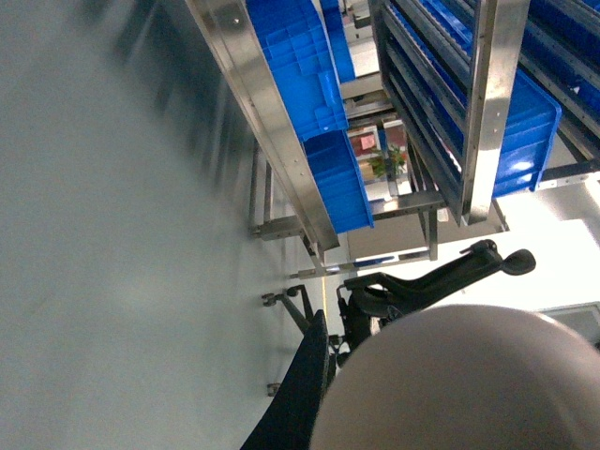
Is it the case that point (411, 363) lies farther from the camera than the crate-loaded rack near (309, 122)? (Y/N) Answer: N
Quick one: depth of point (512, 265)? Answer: 1565 mm, roughly.
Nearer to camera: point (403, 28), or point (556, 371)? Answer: point (556, 371)
